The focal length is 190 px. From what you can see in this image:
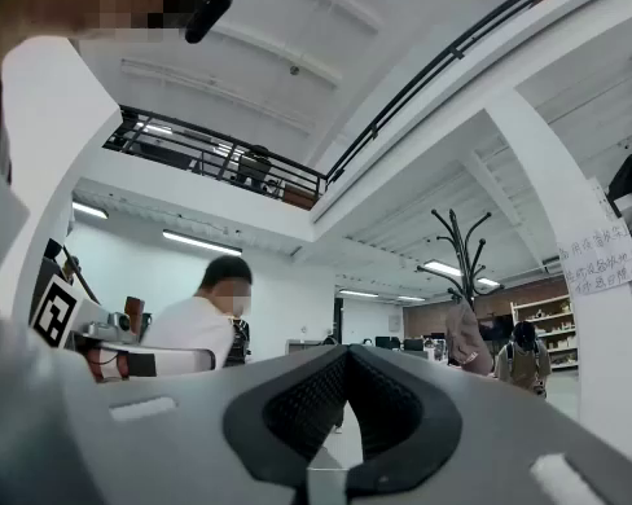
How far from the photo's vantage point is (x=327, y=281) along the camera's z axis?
401.2 cm

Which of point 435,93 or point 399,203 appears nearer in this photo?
point 435,93

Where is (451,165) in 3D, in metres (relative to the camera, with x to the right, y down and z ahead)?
(1.200, -0.807, 1.415)

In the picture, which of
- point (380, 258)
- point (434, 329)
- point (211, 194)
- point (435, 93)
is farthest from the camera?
point (434, 329)

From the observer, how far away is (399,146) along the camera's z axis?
136.7 cm

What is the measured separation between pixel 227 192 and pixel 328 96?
10.902ft

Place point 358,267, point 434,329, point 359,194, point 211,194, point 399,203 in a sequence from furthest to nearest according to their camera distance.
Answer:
point 434,329
point 358,267
point 211,194
point 399,203
point 359,194

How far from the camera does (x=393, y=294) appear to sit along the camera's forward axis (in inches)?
198.71

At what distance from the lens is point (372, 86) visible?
2.596 meters

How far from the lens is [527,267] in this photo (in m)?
2.865

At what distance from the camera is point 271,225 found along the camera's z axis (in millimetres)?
2559

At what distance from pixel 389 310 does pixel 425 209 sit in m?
4.255

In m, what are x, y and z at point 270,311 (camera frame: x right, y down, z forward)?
(-0.831, 1.040, 3.424)

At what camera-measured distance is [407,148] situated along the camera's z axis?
4.179 feet

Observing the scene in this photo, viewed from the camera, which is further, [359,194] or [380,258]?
[380,258]

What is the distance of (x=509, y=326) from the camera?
124.68 inches

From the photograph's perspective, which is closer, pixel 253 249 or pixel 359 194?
pixel 359 194

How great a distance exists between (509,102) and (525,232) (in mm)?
2299

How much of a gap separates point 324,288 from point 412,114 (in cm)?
335.1

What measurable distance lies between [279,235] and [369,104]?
2.802 metres

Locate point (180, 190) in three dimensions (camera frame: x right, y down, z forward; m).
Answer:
(-1.676, -0.733, 2.169)

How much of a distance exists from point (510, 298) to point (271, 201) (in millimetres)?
5581

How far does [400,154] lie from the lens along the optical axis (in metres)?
1.338
